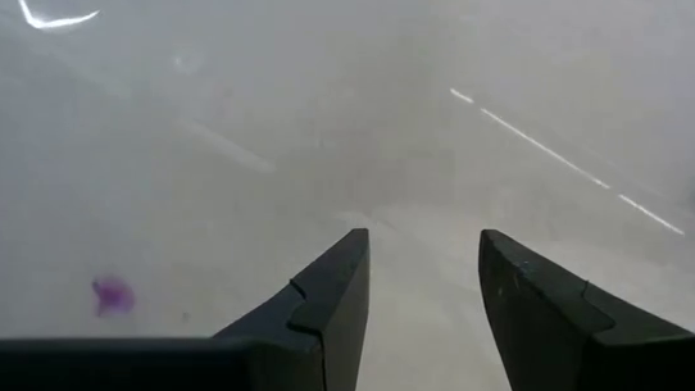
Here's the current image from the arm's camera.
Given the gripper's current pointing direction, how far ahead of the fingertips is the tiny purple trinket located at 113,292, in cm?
9.8cm
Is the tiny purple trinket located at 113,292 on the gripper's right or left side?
left
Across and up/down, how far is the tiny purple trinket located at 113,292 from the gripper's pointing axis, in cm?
16.8cm to the left; 8.3cm down
